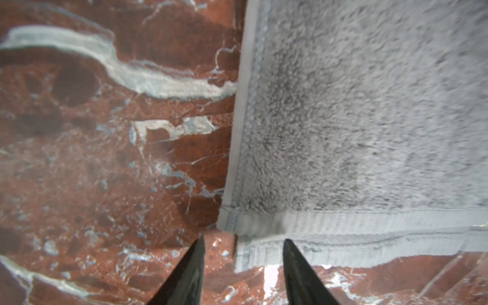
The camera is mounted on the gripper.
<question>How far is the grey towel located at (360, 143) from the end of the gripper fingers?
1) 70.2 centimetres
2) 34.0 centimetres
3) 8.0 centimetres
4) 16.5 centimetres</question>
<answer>3)</answer>
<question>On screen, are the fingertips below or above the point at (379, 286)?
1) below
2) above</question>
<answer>2)</answer>
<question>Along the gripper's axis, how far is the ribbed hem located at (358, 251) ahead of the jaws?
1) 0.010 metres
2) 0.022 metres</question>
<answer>1)</answer>
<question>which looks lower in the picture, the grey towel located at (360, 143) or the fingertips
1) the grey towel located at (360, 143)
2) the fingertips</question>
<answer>2)</answer>
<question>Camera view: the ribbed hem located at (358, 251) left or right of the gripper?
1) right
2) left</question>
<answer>1)</answer>
